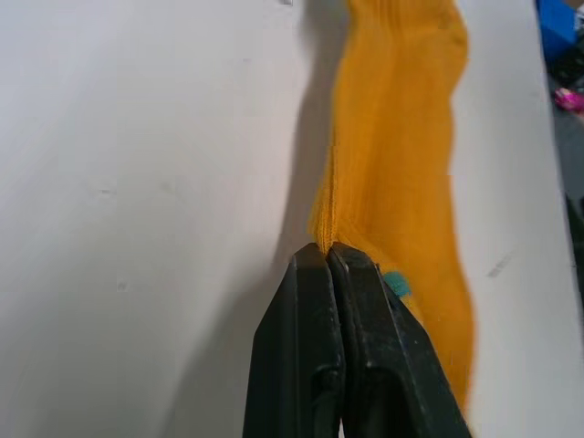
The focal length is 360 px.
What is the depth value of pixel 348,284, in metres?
0.070 metres

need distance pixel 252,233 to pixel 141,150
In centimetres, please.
4.5 centimetres

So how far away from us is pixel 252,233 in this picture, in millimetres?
114 millimetres

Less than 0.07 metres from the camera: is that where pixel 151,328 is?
No

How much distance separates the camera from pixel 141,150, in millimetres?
116 millimetres

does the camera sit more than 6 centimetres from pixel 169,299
Yes

